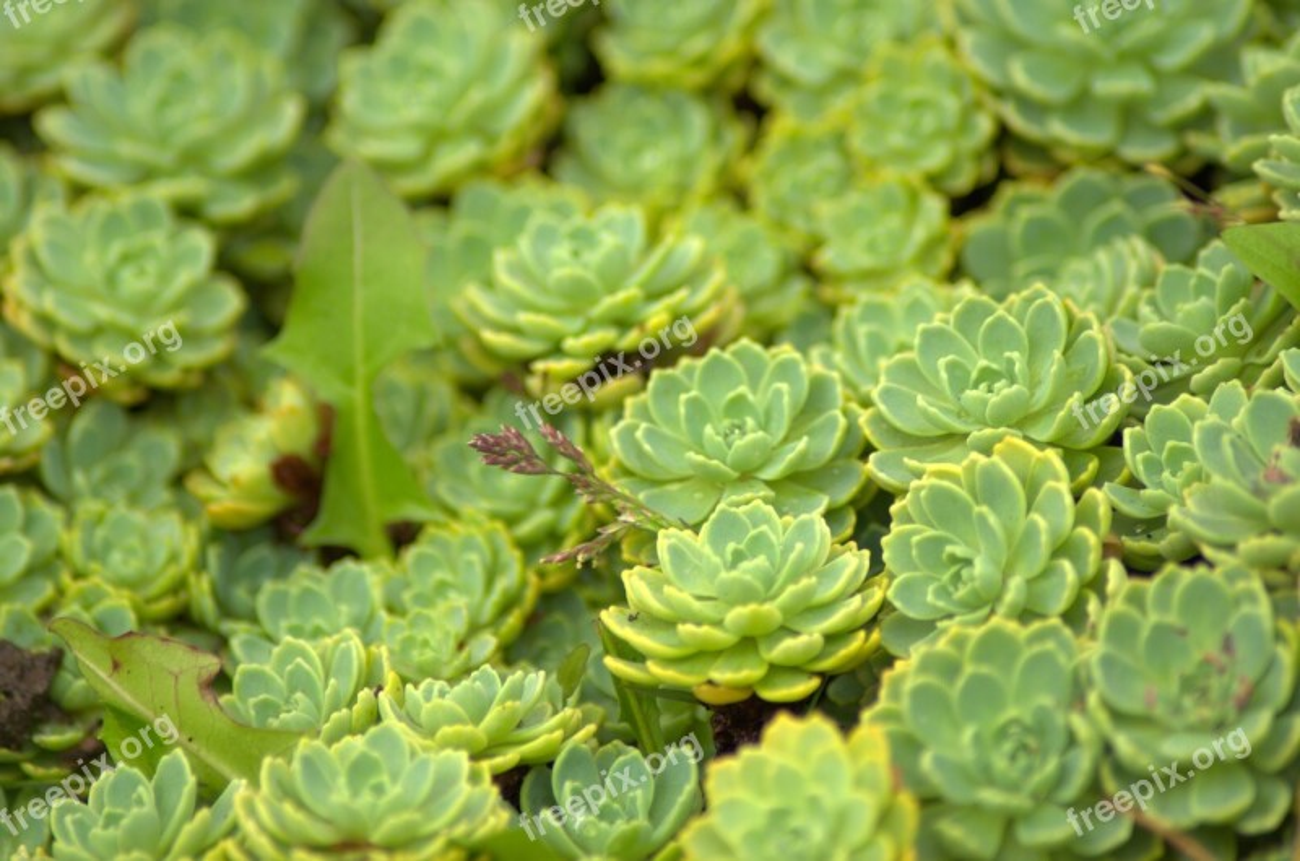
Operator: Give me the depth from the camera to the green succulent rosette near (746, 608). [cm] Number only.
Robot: 44.6
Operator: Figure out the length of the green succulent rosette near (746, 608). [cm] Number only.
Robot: 5.9
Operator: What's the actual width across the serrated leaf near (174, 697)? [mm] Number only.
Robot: 27
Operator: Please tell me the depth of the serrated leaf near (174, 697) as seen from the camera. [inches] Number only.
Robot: 18.8
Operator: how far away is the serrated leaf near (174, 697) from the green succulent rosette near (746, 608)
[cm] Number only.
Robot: 13.1
